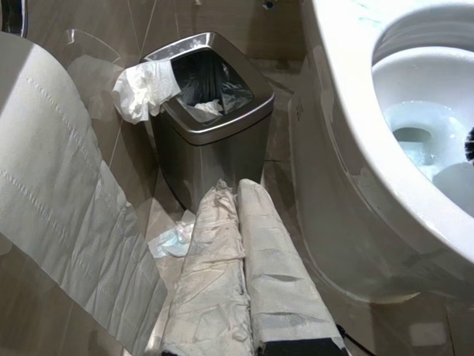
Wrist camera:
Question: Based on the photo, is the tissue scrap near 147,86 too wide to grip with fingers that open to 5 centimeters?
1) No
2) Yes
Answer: 2)

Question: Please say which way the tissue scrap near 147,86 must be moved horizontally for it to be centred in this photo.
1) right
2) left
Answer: 1)

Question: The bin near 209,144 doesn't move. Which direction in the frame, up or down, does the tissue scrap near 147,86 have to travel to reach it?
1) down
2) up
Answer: 1)

